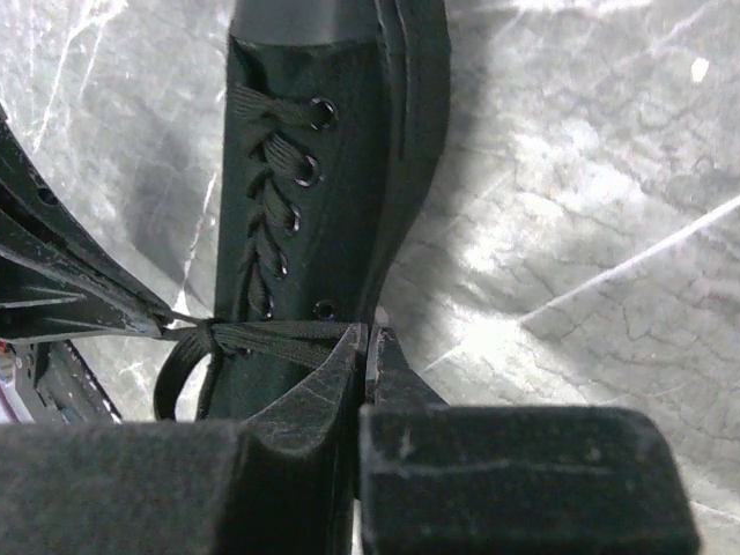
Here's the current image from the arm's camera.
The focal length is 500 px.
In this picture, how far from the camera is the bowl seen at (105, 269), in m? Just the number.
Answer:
no bowl in this image
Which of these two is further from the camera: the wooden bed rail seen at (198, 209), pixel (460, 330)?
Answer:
wooden bed rail not found
